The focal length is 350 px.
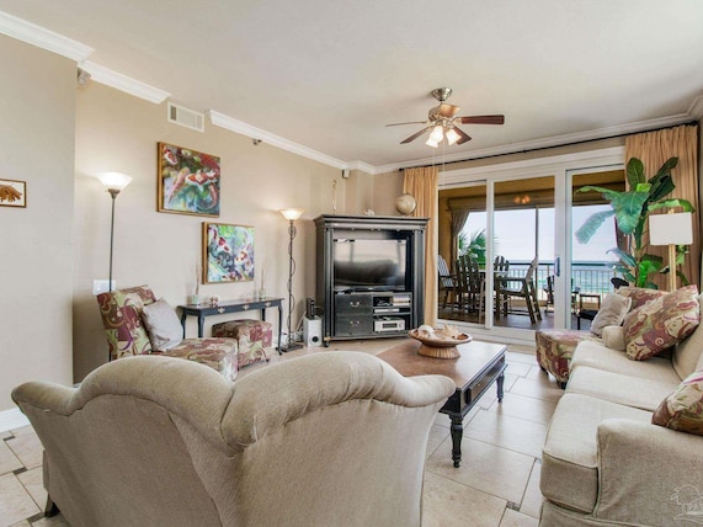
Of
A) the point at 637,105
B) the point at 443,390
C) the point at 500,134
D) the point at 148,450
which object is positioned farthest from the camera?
the point at 500,134

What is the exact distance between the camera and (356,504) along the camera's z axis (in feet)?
3.03

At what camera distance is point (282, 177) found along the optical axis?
4665 mm

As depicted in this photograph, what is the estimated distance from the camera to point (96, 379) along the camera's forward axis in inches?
30.5

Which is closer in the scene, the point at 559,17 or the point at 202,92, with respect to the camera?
the point at 559,17

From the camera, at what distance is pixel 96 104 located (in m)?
2.90

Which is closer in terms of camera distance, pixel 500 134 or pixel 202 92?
pixel 202 92

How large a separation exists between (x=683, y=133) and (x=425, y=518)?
4.61 metres

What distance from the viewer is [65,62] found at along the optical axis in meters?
2.54

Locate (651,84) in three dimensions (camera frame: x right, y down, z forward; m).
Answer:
(2.67, -1.59, 3.17)

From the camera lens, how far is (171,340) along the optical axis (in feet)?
9.06

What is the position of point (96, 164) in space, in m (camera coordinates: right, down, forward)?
(-2.14, -0.83, 2.91)

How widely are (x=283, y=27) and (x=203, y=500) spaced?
269 centimetres

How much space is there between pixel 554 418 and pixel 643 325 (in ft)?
4.66

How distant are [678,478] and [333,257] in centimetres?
394

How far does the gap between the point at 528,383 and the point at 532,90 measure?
8.89 feet

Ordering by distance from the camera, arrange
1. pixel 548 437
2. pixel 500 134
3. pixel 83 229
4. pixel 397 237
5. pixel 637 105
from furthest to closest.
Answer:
1. pixel 397 237
2. pixel 500 134
3. pixel 637 105
4. pixel 83 229
5. pixel 548 437

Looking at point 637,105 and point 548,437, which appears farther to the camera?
point 637,105

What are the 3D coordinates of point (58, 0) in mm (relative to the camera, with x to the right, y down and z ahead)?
(-1789, -1604, 2113)

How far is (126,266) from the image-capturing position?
3085mm

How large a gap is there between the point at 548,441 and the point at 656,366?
154 cm

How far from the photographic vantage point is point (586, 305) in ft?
17.9

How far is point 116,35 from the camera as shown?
2440 mm
